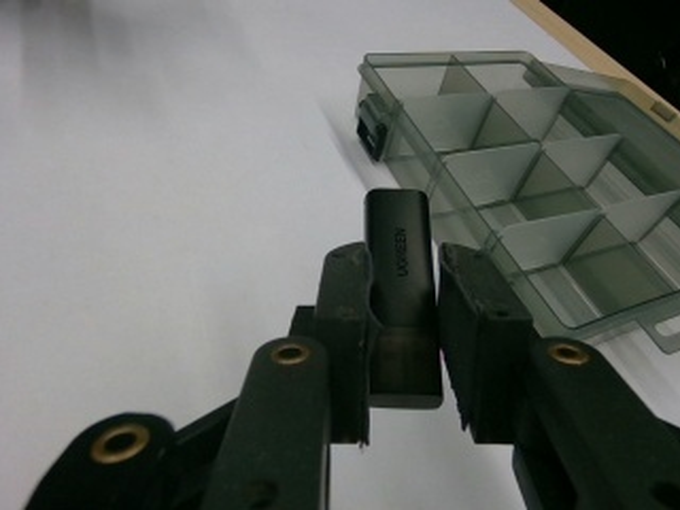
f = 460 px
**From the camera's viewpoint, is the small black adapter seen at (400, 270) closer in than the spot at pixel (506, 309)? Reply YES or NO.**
NO

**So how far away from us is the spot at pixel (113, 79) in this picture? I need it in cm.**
28.7cm or so.

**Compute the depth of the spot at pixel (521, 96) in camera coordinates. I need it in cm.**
Depth: 27.7cm.

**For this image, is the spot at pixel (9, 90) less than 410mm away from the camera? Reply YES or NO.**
YES

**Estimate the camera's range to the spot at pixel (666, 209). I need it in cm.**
23.9cm or so.

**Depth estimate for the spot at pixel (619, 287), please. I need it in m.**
0.211m or so.

